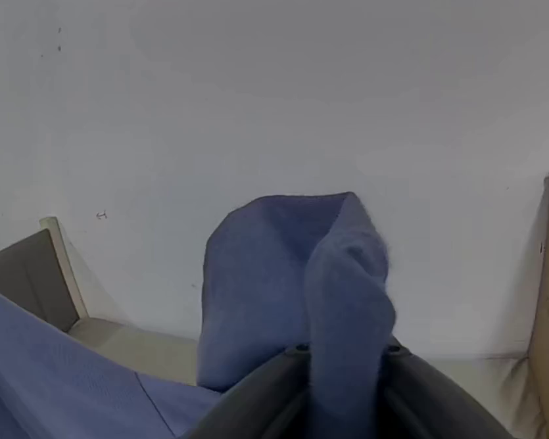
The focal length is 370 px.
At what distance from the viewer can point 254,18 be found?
77.2 centimetres

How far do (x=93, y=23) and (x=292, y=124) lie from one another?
2.293 feet

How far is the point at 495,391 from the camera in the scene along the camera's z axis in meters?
0.726

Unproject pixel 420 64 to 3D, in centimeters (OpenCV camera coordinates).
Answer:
(29.5, -32.0, 68.2)

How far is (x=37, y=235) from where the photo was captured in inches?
46.37

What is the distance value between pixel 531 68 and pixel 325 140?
482mm

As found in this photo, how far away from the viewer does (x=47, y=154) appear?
1.179m

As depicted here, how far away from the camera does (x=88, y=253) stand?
125.0 cm

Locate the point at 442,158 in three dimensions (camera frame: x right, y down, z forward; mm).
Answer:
(356, -127, 735)

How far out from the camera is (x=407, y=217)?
0.808 metres

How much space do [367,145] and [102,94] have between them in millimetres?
774

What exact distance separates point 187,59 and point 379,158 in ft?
1.747

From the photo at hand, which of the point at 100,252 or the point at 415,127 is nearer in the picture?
the point at 415,127

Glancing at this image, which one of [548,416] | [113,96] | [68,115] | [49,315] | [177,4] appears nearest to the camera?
[548,416]

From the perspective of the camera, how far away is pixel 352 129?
0.785 meters

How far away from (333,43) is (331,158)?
0.846ft

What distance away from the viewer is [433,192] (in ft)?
2.516

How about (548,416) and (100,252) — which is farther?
(100,252)

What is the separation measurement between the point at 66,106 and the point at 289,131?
773 millimetres

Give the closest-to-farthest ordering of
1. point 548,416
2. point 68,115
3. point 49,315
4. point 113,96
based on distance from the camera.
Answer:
point 548,416 < point 113,96 < point 68,115 < point 49,315

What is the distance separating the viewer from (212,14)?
80.3 centimetres

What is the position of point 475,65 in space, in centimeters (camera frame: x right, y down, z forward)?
(40.3, -31.3, 64.0)

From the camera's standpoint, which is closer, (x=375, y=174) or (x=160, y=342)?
(x=375, y=174)
